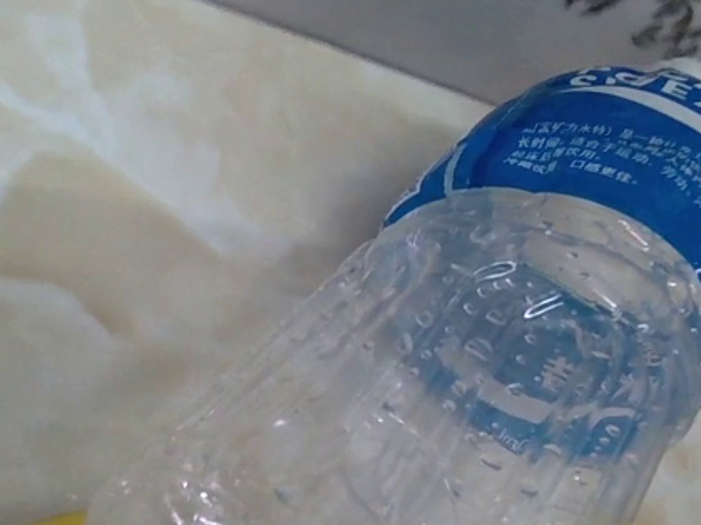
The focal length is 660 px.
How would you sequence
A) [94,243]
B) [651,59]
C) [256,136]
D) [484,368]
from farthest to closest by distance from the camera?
[651,59] → [256,136] → [94,243] → [484,368]

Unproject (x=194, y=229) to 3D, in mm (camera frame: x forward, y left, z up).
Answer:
(121, 29, 6)

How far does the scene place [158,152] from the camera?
12.2 centimetres

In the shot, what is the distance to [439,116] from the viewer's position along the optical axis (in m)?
0.17

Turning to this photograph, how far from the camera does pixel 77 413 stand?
0.328 ft

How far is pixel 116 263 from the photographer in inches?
4.37

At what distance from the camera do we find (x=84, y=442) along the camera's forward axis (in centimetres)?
9.9

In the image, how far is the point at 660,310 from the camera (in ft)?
0.29

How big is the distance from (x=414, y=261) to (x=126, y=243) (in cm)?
5.1

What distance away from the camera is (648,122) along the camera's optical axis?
9.9 cm

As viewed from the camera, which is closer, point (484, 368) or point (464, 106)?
point (484, 368)

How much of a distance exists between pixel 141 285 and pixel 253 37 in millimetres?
61

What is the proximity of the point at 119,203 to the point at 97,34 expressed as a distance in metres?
0.03

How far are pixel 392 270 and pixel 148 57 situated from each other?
6.7 cm

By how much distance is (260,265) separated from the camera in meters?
0.13

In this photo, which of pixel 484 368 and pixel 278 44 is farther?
pixel 278 44

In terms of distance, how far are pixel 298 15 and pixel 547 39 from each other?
5.9 centimetres

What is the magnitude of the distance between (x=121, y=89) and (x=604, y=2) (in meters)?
0.10

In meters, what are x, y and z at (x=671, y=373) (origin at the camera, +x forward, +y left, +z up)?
(0.086, -0.042, -0.015)

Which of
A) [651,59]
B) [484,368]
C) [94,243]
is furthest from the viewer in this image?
[651,59]

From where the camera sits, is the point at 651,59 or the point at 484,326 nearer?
the point at 484,326

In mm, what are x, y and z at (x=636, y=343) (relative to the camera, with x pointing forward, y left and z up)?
(86, -37, -11)

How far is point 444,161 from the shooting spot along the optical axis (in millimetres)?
109
